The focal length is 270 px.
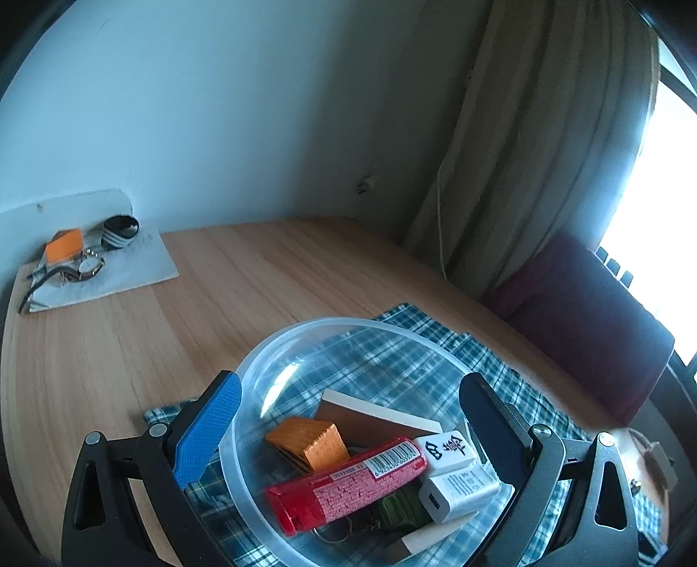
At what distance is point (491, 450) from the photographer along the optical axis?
72 mm

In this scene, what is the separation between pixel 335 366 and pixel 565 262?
563 millimetres

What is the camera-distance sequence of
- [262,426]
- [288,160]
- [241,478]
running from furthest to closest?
[288,160]
[262,426]
[241,478]

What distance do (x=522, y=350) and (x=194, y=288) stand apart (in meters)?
0.51

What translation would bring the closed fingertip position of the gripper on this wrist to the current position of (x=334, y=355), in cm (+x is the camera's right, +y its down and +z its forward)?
(-1.3, 2.1, 11.4)

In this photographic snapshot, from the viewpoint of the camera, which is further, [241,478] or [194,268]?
[194,268]

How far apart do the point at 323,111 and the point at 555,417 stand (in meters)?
0.62

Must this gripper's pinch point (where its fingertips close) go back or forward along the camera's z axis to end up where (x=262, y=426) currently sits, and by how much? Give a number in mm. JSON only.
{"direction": "forward", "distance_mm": 29}

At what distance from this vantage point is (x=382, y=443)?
0.15 meters

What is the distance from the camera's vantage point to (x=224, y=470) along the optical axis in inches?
3.96

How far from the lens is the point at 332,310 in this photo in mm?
306

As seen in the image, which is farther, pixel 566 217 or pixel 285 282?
pixel 566 217

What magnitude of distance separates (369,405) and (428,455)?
5.3 centimetres

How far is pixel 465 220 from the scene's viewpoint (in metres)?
0.65

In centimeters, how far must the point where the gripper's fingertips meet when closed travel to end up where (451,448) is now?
9.5

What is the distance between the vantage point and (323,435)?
0.460 ft

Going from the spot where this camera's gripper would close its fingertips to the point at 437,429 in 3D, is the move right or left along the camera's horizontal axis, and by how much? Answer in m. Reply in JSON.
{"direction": "right", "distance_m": 0.063}

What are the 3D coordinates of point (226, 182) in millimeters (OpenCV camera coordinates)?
(-196, -181, 370)

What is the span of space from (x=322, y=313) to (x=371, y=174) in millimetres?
421

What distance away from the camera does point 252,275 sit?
0.999ft

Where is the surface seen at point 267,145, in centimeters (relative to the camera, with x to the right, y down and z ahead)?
(-13.5, -24.8, 37.8)

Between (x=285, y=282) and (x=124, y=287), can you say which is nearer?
(x=124, y=287)

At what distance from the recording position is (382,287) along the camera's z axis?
1.302 ft

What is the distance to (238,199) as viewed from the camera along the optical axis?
404 mm

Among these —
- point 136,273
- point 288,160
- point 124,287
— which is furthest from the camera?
point 288,160

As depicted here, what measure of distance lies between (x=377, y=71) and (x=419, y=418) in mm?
586

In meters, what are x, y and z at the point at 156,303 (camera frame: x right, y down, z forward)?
(-0.184, 0.008, 0.209)
